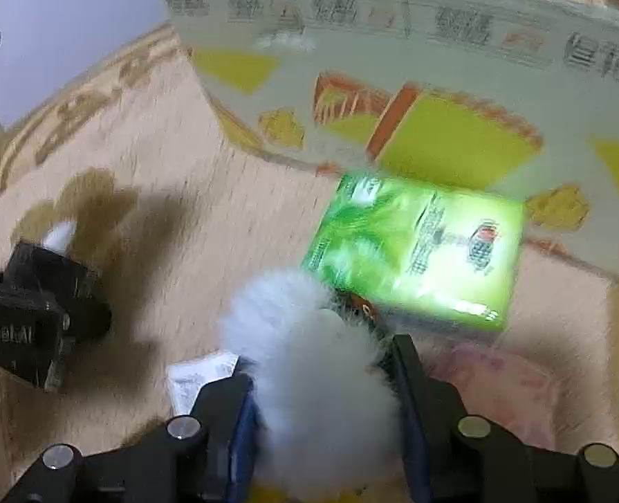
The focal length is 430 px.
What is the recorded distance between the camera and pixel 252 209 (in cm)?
21.0

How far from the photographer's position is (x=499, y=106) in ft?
0.384

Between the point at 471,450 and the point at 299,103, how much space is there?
0.148 meters

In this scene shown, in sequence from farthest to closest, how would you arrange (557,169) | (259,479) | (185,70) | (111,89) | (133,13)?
(133,13), (111,89), (185,70), (557,169), (259,479)

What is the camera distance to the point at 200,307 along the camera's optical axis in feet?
0.603

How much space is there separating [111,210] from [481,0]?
0.721 feet

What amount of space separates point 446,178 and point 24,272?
0.637ft

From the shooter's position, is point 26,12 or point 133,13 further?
point 133,13

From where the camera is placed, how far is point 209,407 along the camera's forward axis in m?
0.085

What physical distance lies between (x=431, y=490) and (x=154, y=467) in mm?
47

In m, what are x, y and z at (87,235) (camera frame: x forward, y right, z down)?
(0.225, -0.129, -0.008)

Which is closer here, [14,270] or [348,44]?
[348,44]

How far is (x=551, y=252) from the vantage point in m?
0.159

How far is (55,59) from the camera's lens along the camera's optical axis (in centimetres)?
93.4

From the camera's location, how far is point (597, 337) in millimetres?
135

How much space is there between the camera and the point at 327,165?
0.661 ft

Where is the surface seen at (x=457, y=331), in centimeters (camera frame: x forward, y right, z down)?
(13.2, 4.8, 2.6)
